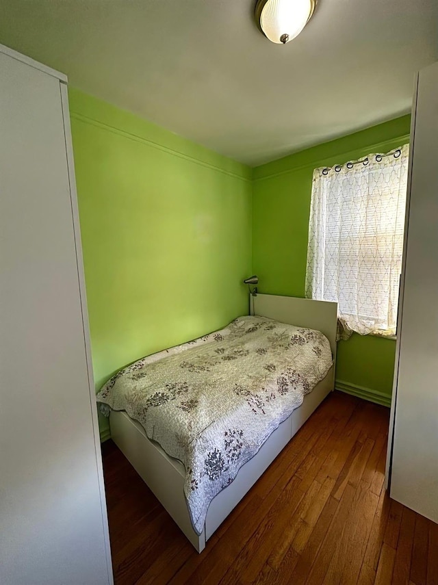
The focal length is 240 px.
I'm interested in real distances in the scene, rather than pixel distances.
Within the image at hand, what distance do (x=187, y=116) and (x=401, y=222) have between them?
6.62 ft

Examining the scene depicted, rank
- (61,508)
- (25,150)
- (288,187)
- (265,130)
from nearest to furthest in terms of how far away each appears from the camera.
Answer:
1. (25,150)
2. (61,508)
3. (265,130)
4. (288,187)

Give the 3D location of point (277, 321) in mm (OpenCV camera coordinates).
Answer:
(713, 350, 2900)

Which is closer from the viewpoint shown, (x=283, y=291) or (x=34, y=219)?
(x=34, y=219)

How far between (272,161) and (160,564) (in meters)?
3.50

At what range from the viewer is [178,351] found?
2271 mm

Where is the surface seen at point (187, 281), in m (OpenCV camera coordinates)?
(-0.33, -0.11, 2.49)

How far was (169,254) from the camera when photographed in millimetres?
2297

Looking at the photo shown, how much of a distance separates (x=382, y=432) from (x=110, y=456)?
86.1 inches

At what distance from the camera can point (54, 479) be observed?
79 centimetres

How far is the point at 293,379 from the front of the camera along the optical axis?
1.83 m

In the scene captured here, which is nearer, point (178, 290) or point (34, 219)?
point (34, 219)

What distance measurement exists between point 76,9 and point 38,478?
1932 millimetres

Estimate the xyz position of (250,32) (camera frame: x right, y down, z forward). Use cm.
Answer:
(16, -133, 122)

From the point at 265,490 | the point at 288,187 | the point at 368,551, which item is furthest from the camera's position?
the point at 288,187

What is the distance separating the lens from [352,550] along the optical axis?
3.92 feet

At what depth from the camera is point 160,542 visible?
1.25m

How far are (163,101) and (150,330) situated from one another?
6.00ft

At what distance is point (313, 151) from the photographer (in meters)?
2.54

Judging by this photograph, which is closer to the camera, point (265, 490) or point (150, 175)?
point (265, 490)

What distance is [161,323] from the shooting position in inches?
89.7

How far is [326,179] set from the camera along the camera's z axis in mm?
2438

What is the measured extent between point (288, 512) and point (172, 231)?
7.37 ft
